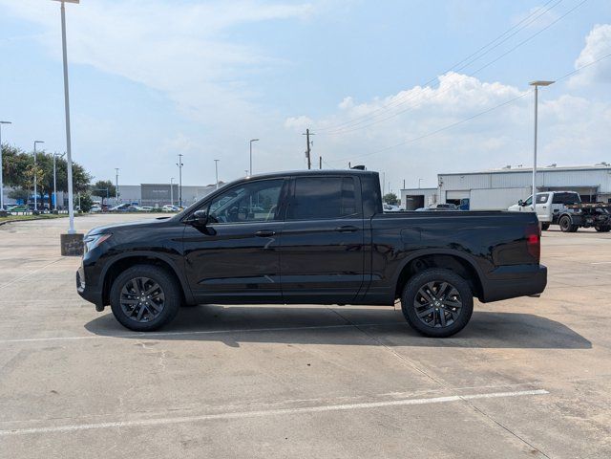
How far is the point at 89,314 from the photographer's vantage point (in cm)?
771

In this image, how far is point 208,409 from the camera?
4.26 meters

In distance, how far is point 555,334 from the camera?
671cm

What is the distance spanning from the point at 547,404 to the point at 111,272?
5.15 metres

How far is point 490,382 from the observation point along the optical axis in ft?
16.2

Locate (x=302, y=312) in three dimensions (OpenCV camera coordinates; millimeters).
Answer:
(-51, 1262, 7949)

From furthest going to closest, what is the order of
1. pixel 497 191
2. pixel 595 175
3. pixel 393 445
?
1. pixel 595 175
2. pixel 497 191
3. pixel 393 445

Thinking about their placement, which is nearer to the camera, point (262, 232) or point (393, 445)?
point (393, 445)

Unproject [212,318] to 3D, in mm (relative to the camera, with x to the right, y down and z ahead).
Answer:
(-1349, 1294, 7539)

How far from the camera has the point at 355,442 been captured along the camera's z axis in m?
3.70

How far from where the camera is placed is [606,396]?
4570 mm

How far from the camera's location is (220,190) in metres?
6.57

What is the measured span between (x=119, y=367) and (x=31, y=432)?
57.3 inches

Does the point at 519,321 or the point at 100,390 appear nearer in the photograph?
the point at 100,390

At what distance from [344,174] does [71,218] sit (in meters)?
13.0

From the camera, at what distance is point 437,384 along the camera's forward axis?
4.83 m

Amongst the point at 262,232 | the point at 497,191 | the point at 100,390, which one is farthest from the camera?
the point at 497,191

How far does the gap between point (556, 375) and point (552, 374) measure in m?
0.04

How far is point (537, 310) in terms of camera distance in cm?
815

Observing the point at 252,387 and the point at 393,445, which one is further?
the point at 252,387

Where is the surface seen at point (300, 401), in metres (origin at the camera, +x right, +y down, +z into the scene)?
(-0.04, 1.46, 4.44)

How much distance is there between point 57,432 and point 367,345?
341cm

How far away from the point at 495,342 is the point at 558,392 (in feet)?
5.33
